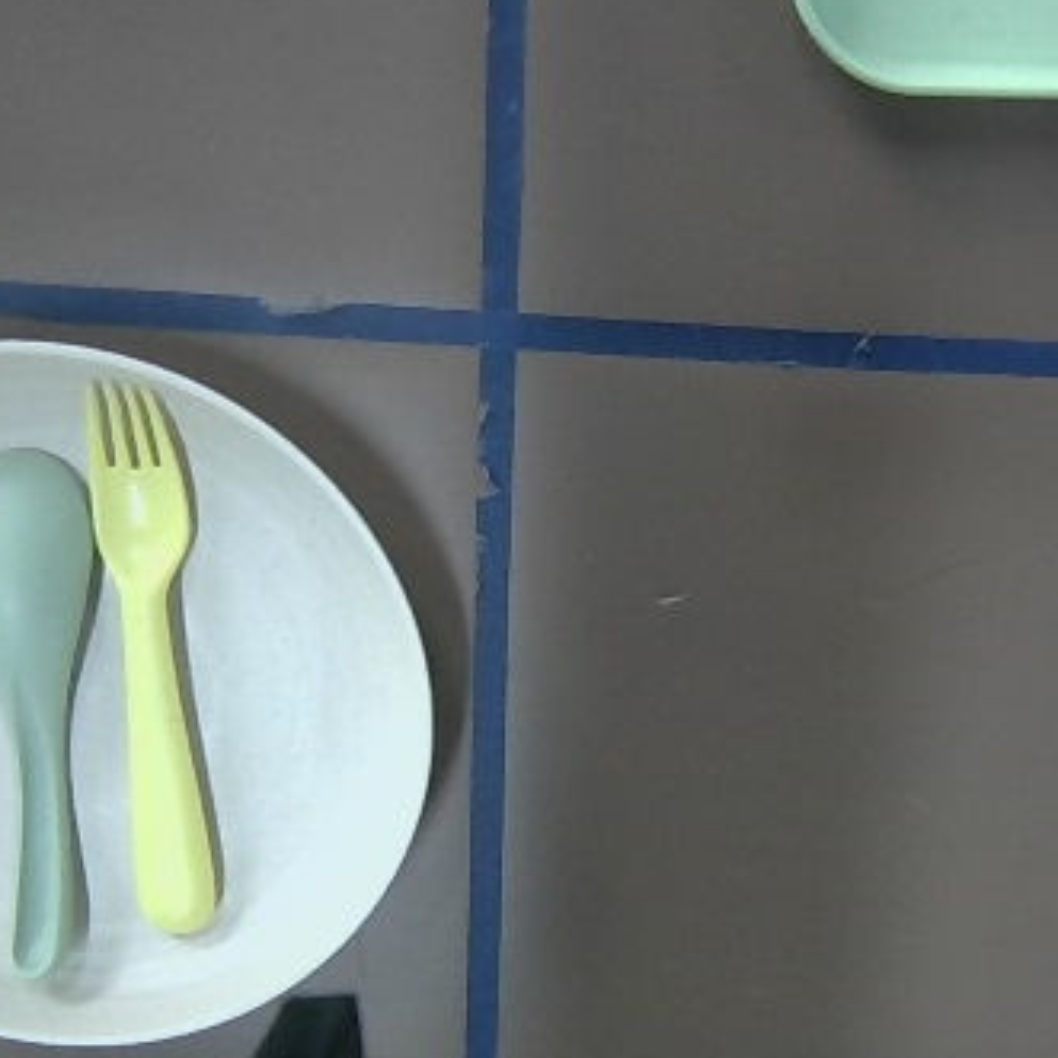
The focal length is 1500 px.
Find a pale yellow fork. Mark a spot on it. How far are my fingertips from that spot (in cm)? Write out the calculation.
Where the fingertips would meet: pixel (808, 1030), depth ≈ 15.9 cm
Pale yellow fork: pixel (155, 672), depth ≈ 41.5 cm
Ahead = object depth - fingertip depth = 41.5 - 15.9 = 25.6 cm
Right of the fingertips ≈ -16.3 cm
Down from the fingertips ≈ -3.7 cm
Distance = sqrt(ahead^2 + right^2 + down^2) = sqrt(25.6^2 + (-16.3)^2 + (-3.7)^2) = 30.6 cm
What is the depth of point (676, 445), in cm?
41.6
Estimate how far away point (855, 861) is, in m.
0.45
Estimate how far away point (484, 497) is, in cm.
41.8
